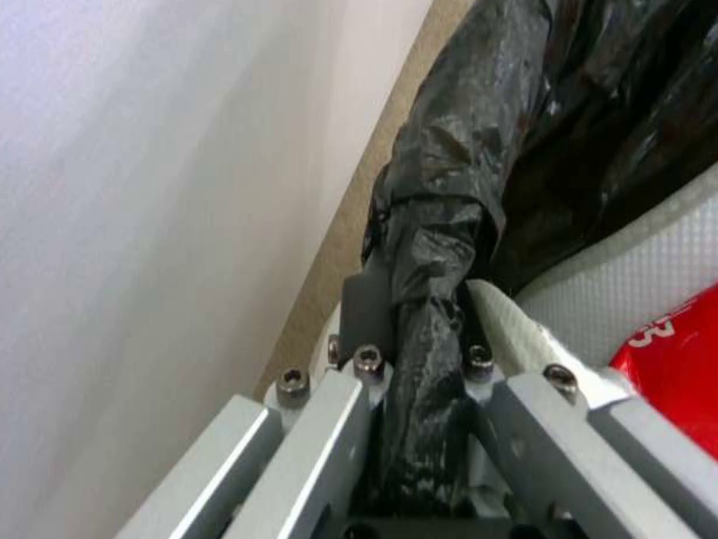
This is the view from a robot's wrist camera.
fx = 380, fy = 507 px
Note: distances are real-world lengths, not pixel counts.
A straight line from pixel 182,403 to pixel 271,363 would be 146 millimetres long.
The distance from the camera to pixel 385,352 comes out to 106 millimetres.
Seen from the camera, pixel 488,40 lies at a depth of 124 millimetres.
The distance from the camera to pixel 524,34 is 128 millimetres.
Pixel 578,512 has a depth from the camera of 67 millimetres.
